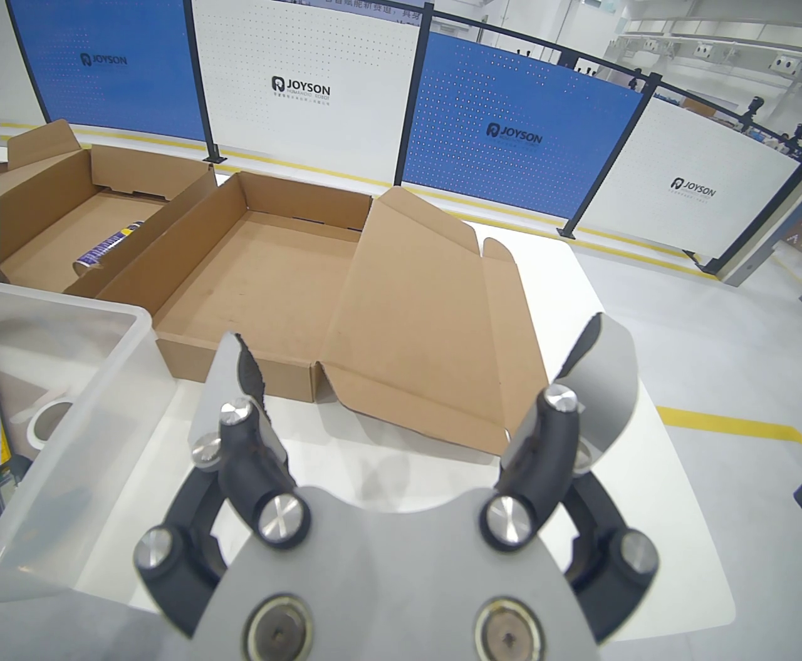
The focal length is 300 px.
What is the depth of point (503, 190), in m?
2.307
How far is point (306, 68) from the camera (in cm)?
186.7
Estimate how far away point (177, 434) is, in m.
0.255
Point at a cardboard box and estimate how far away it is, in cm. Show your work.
Position in the image: (416, 324)
Endpoints: (146, 248), (536, 342)
Apparent span = √((536 − 146)² + (342 − 248)²) = 401 px
Actual span ≈ 48.1 cm
Distance from the camera = focal length × actual span / apparent span = 300 × 48.1 / 401 = 36.0 cm
